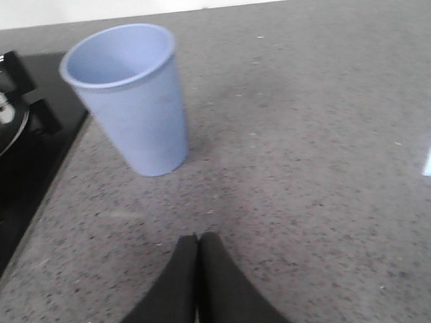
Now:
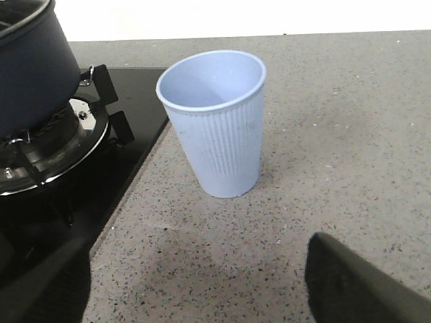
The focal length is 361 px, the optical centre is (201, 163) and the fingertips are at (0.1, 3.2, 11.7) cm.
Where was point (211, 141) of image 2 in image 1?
[129, 118]
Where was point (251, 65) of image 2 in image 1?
[159, 36]
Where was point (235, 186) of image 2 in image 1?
[164, 163]
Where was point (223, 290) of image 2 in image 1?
[158, 266]
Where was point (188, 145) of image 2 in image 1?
[106, 125]
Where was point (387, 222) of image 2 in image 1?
[309, 180]
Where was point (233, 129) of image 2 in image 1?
[148, 104]
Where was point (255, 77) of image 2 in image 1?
[163, 49]
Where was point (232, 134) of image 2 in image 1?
[149, 109]
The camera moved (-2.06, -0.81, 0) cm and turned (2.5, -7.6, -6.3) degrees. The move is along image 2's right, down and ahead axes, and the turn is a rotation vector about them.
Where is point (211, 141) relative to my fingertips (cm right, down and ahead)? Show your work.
Match in image 1: (129, 118)
Lens distortion: small
Without the rotation = (129, 118) rotated by (-2.5, 7.6, 6.3) degrees = (182, 130)
Parallax in x = 182 - 211 = -29 px
Pixels from centre = 182 - 201 = -19 px
Depth = (focal length × move right - pixels from centre × move ahead) / parallax = (361 × (-2.06) - (-19) × 0) / (-29) = (-743.66 - 0) / (-29) = -743.66 / (-29) = 25.6 cm
Right of the camera = (x - centre x) × depth / focal length = (211 - 201) × 25.6 / 361 = 0.7 cm
Down from the camera = (y - centre y) × depth / focal length = (141 - 163) × 25.6 / 361 = -1.6 cm
Offset = (right, down, depth) - fingertips = (0.7, -1.6, 25.6) - (0.1, 3.2, 11.7) = (0.6, -4.8, 13.9) cm
Between the fingers? no
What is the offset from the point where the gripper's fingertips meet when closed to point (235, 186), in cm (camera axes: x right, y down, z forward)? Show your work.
Match in image 1: (164, 163)
Lens distortion: small
Without the rotation = (164, 163) rotated by (-2.5, 7.6, 6.3) degrees = (211, 177)
Parallax in x = 211 - 235 = -24 px
Pixels from centre = 211 - 201 = 10 px
Depth = (focal length × move right - pixels from centre × move ahead) / parallax = (361 × (-2.06) - 10 × 0) / (-24) = (-743.66 - 0) / (-24) = -743.66 / (-24) = 31.0 cm
Right of the camera = (x - centre x) × depth / focal length = (235 - 201) × 31.0 / 361 = 2.9 cm
Down from the camera = (y - centre y) × depth / focal length = (186 - 163) × 31.0 / 361 = 2.0 cm
Offset = (right, down, depth) - fingertips = (2.9, 2.0, 31.0) - (0.1, 3.2, 11.7) = (2.8, -1.2, 19.3) cm
Between the fingers? no
